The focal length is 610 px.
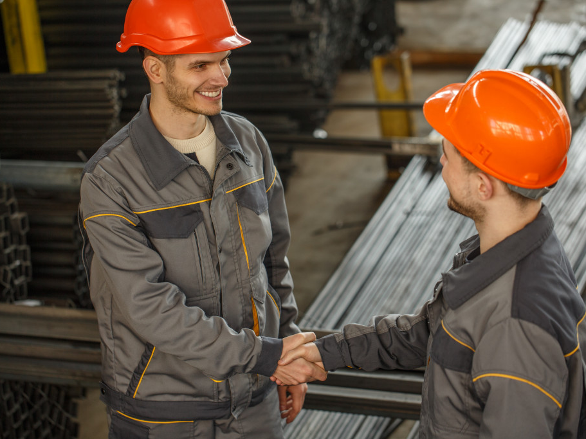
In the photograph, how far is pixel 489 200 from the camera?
166cm

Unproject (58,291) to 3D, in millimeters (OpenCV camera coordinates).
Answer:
(-1565, 482, 4110)

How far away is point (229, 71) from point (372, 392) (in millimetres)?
1502

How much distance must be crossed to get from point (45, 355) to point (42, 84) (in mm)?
2704

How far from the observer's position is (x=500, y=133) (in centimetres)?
160

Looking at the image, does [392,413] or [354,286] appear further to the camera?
[354,286]

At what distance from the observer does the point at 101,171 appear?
1.88 metres

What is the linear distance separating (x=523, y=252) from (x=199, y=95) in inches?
43.9

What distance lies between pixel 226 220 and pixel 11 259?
2159 mm

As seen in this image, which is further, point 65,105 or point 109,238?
point 65,105

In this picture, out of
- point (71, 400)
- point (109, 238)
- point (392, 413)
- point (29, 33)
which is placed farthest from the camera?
point (29, 33)

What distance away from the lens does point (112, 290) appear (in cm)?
194

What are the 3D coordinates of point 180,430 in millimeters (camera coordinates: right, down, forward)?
(-369, 692, 2015)

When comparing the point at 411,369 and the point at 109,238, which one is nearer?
the point at 109,238

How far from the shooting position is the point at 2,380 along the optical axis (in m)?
3.39

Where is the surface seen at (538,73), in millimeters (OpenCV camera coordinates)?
(2337, -1392, 5849)

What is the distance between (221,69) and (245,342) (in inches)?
35.9

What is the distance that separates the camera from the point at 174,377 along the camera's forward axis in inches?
78.8

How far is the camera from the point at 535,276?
1.54 m

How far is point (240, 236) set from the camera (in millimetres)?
2041

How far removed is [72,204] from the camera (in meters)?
4.04

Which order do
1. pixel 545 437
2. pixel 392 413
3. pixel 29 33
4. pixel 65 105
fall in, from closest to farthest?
pixel 545 437 → pixel 392 413 → pixel 65 105 → pixel 29 33

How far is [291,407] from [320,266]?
10.7ft
